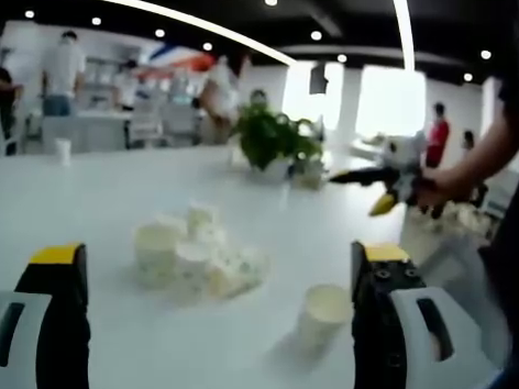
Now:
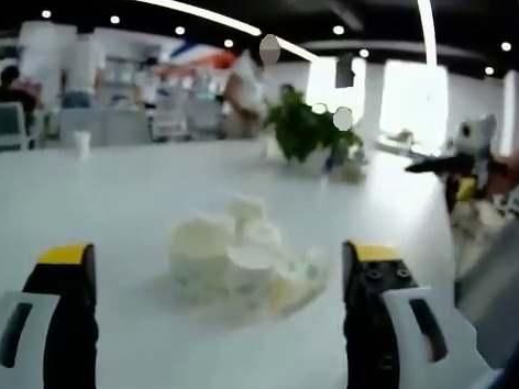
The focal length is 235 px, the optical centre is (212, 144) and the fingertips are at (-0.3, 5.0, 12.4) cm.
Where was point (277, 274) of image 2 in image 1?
[214, 266]
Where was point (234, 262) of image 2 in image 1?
[180, 255]
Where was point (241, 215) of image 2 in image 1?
[193, 220]
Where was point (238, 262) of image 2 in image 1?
[183, 255]
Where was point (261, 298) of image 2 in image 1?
[202, 285]
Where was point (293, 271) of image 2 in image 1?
[228, 266]
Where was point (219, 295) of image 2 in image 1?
[171, 281]
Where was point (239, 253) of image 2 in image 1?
[185, 248]
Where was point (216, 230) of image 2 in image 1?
[170, 230]
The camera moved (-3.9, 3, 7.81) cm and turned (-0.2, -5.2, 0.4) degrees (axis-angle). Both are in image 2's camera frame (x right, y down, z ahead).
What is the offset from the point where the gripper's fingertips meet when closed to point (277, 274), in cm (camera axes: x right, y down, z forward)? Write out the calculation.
Match in image 1: (214, 266)
Lens distortion: too large to triangulate
Depth: about 21.9 cm
Right of the camera: about 7.1 cm
Down from the camera: about 14.0 cm
From the fingertips = (right, down, depth) - fingertips = (7.1, 14.0, 21.9) - (-0.3, 5.0, 12.4) = (7.4, 9.0, 9.5) cm
Between the fingers? no
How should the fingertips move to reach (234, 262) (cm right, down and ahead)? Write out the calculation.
Match in image 1: (180, 255)
Lens distortion: too large to triangulate
Depth: about 21.2 cm
Right of the camera: about 2.2 cm
Down from the camera: about 11.7 cm
From the fingertips = (right, down, depth) - fingertips = (2.2, 11.7, 21.2) - (-0.3, 5.0, 12.4) = (2.5, 6.7, 8.8) cm
Between the fingers? no
